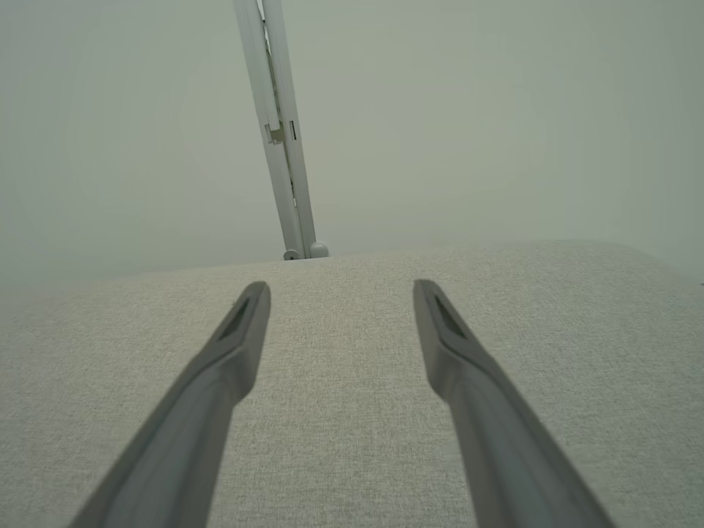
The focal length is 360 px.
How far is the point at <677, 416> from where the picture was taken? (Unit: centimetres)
24.2 centimetres
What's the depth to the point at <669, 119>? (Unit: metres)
0.665 metres
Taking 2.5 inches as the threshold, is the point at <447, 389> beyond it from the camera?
yes
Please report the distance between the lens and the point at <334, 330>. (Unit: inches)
13.3 inches
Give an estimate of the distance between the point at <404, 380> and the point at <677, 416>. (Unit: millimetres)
177 millimetres
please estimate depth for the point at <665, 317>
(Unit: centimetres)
32.9 centimetres
